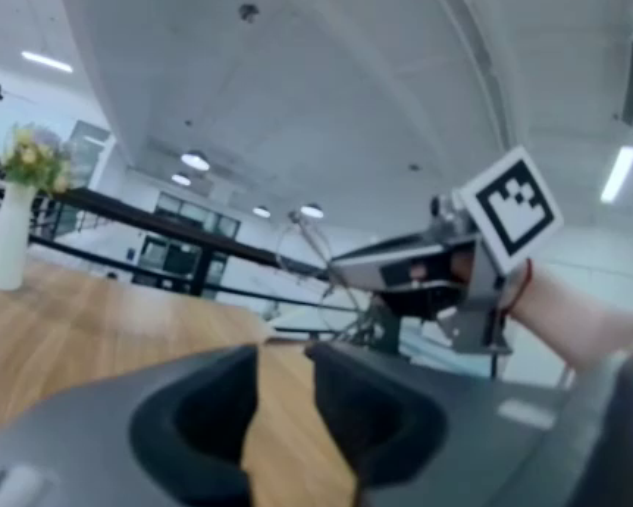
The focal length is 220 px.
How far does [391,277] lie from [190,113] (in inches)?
188.79

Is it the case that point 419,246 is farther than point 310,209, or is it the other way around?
point 310,209

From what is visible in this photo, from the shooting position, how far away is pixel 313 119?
11.120ft

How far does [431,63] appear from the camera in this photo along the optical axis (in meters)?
2.080

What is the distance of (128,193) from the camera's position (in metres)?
4.688

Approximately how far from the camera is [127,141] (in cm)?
325.3

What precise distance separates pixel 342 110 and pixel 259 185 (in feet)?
11.543

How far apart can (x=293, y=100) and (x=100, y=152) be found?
3.936m

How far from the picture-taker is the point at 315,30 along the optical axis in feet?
6.132

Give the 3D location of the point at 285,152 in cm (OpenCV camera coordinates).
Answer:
(-61.9, -214.9, 435.7)

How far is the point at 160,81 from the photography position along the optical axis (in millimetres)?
2466

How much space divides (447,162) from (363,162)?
1.637m

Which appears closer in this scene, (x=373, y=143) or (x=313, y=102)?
(x=313, y=102)

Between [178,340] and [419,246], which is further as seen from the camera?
[178,340]

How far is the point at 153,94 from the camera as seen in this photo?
2566 millimetres

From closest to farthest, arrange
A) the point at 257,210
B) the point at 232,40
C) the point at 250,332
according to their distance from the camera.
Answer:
the point at 250,332 < the point at 232,40 < the point at 257,210

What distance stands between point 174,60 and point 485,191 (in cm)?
405.4

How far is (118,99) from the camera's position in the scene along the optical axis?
1.913m

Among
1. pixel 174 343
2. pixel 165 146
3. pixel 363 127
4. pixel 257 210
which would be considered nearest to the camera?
pixel 174 343

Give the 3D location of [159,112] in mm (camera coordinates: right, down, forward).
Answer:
(-3060, -2794, 3203)

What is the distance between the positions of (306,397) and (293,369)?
11.1cm

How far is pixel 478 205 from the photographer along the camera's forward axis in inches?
5.25

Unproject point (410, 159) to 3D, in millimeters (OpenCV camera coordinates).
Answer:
(1850, -1771, 3956)
